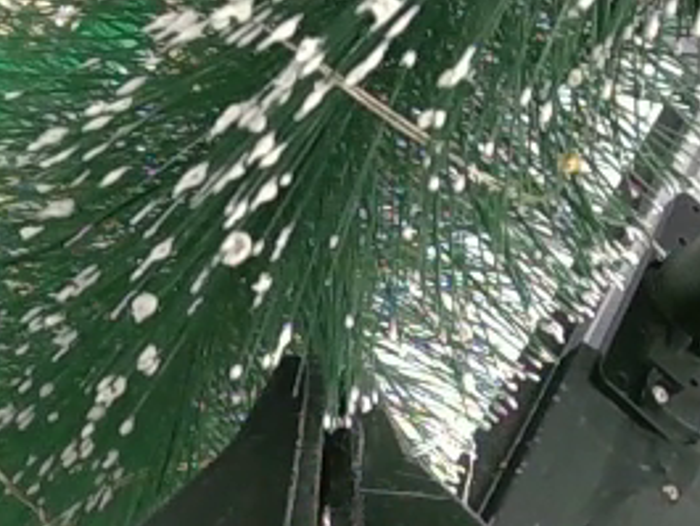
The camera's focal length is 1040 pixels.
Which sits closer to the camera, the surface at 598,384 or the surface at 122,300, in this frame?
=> surface at 122,300
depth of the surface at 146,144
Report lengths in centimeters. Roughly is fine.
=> 14
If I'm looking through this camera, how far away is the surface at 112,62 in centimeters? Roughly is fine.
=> 14
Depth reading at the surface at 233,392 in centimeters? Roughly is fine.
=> 15
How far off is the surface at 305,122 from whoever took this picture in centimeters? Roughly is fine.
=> 12
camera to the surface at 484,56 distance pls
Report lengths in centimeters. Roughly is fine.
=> 12
